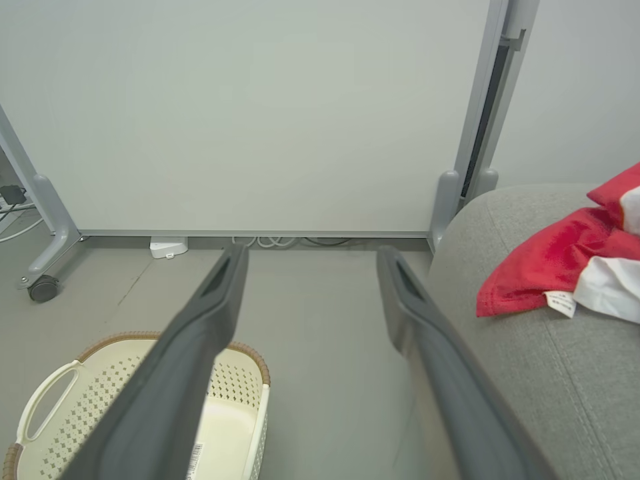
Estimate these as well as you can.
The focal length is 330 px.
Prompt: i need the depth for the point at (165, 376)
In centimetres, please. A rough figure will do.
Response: 6 centimeters

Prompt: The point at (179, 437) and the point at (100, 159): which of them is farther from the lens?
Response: the point at (100, 159)

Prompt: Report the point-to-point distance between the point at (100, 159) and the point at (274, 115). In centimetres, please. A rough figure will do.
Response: 42 centimeters

